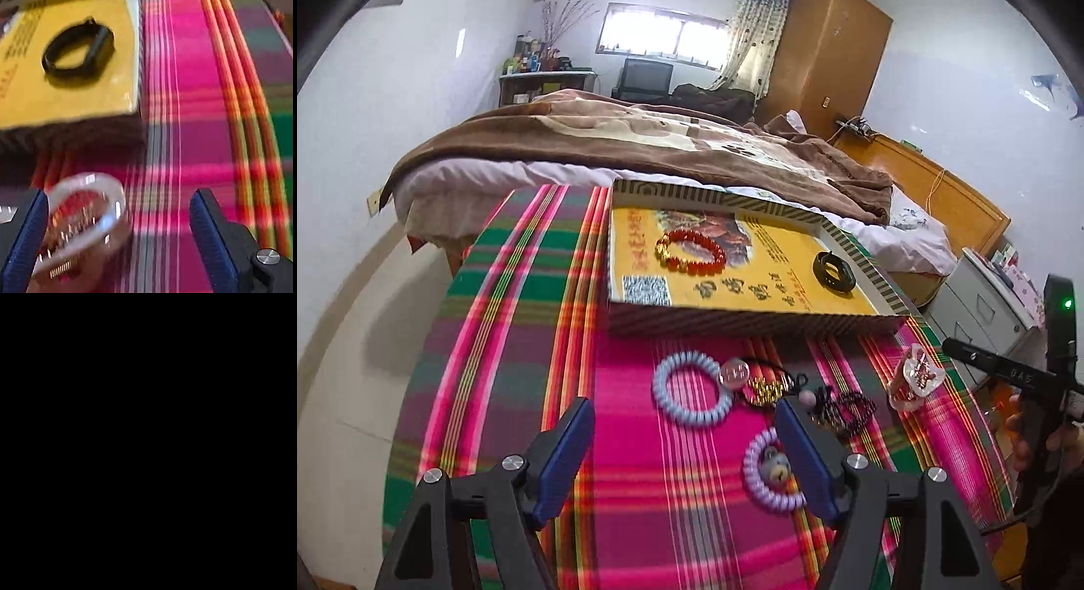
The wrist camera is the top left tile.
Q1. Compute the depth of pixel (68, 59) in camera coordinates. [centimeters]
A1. That's 26.6cm.

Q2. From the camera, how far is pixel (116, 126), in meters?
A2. Somewhere near 0.187m.

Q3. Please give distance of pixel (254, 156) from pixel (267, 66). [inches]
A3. That's roughly 3.4in.

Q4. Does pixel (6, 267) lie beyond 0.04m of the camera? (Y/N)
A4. Y.

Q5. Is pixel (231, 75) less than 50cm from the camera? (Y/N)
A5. Y.

